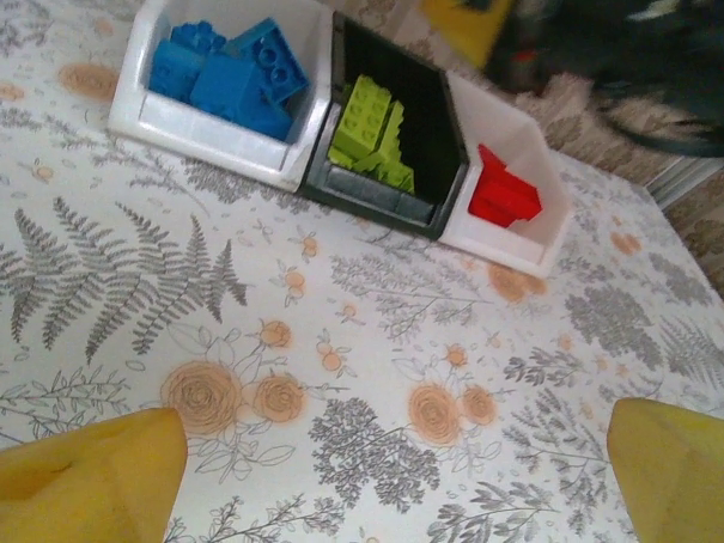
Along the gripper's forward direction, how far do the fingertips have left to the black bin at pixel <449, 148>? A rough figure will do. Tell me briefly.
Roughly 33 cm.
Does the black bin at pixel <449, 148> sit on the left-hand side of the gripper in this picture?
No.
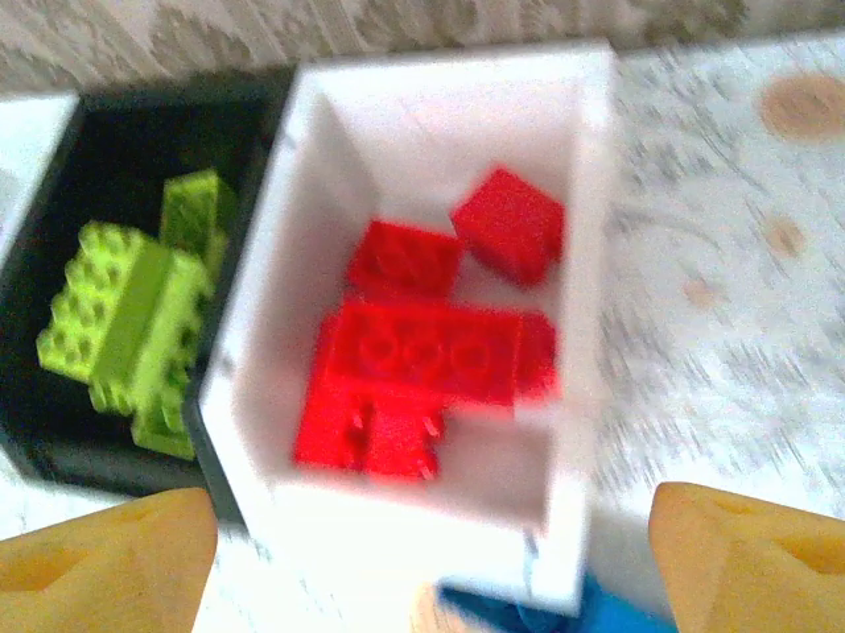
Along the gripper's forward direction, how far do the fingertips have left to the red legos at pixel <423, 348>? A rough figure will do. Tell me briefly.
Roughly 8 cm.
